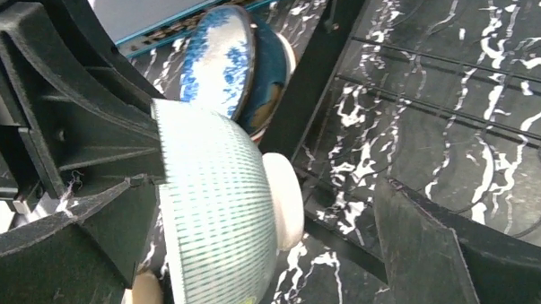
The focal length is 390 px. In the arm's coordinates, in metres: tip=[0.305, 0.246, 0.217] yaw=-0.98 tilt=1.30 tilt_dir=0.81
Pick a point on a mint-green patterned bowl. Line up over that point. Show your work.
Mint-green patterned bowl: pixel (230, 191)
Spot straight below the gripper: (261, 183)
Error right in the picture: about -0.005 m
Error up in the picture: about -0.005 m
Picture right, in the arm's axes = (cos(yaw), sin(yaw)) = (cos(-0.98), sin(-0.98)) = (0.557, -0.830)
Picture up, in the arm's axes = (-sin(yaw), cos(yaw)) = (0.830, 0.557)
Move = error right * picture right + error up * picture up = -0.005 * (0.557, -0.830) + (-0.005) * (0.830, 0.557) = (-0.007, 0.001) m
Target = tip + move = (0.305, 0.246) + (-0.007, 0.001) = (0.298, 0.247) m
Distance to move = sqrt((-0.007)^2 + 0.001^2) = 0.007 m
Lined up before moving (within 0.02 m)? 0.007 < 0.02, so yes
